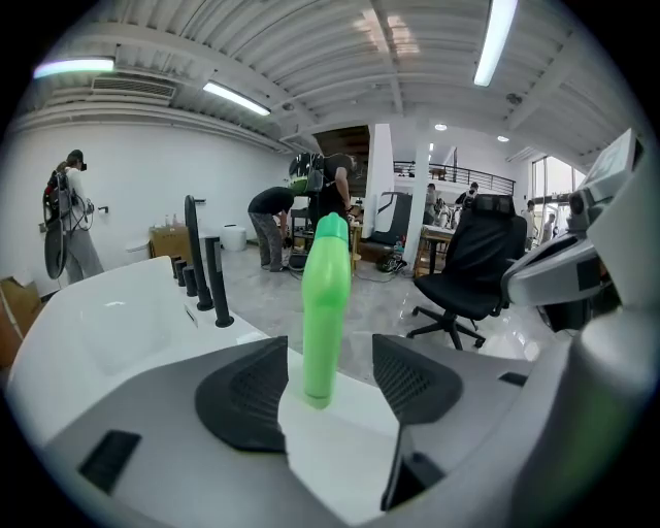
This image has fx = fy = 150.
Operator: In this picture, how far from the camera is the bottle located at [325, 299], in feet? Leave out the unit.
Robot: 0.4
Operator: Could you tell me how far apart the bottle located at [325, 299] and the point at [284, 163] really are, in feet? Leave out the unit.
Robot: 16.1
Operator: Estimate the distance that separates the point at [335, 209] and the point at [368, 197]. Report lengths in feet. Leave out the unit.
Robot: 5.2
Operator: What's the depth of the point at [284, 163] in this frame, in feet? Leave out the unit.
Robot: 12.7
